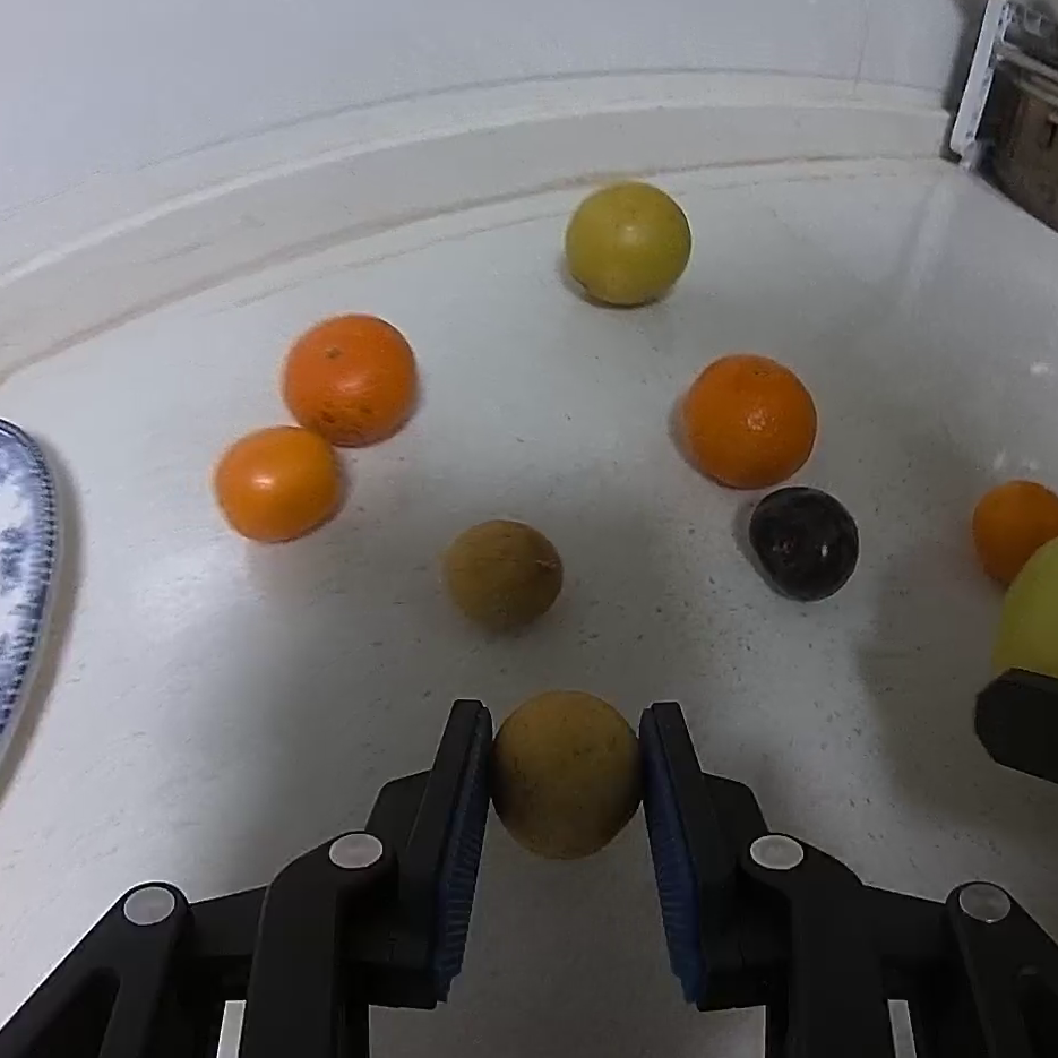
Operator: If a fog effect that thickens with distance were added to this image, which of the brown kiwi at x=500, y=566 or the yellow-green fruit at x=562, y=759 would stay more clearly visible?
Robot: the yellow-green fruit
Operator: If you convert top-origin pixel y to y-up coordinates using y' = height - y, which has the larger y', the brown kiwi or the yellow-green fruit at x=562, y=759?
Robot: the brown kiwi
